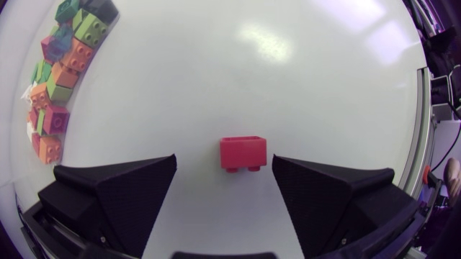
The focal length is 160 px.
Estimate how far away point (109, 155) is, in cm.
13.9
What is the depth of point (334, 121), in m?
0.14
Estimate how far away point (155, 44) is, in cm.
14.4
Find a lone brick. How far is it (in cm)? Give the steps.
Position in the image: (242, 152)
Edge pixels: (219, 155), (266, 153)
Size in pixels = sqrt((266 - 219)^2 + (155 - 153)^2) = 47 px
True size ≈ 3.2 cm
Distance = focal length * true size / size in pixels = 160 * 3.2 / 47 = 10.9 cm
